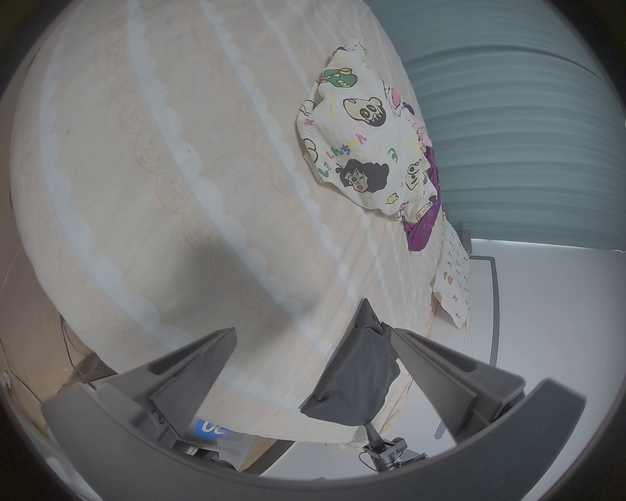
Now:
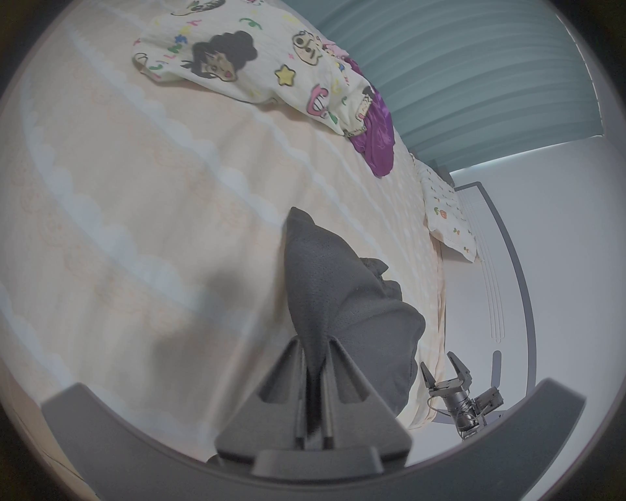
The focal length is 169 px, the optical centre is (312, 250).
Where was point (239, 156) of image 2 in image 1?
[349, 255]
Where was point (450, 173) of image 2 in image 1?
[471, 240]
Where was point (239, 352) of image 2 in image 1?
[319, 361]
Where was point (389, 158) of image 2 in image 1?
[425, 241]
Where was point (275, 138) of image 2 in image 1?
[366, 237]
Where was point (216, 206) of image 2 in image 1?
[333, 289]
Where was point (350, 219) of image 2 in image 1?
[384, 290]
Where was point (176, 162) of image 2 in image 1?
[323, 260]
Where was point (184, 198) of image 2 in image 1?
[323, 284]
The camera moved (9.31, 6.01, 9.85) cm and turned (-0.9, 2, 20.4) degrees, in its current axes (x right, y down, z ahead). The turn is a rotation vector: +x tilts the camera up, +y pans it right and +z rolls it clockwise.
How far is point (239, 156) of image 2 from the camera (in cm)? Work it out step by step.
Same point in image 1: (349, 255)
Lens distortion: too large to triangulate
Depth ≈ 11.4 cm
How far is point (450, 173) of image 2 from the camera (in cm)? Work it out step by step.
Same point in image 1: (471, 240)
Lens distortion: too large to triangulate
Depth ≈ 118.8 cm
